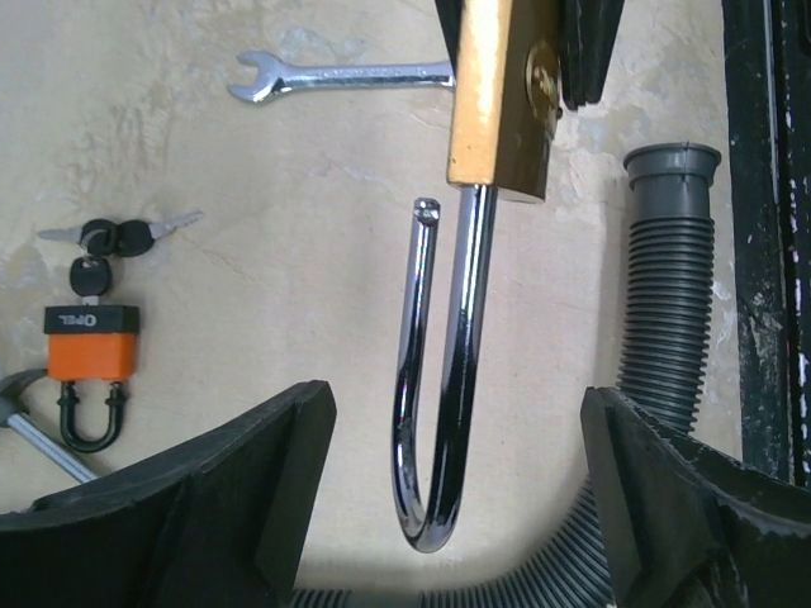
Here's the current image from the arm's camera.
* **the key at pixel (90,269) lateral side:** left
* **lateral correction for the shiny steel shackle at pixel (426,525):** left: 0.4 centimetres
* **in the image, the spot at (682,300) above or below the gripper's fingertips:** above
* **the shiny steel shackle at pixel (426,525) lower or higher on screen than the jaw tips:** lower
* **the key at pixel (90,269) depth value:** 31.5 centimetres
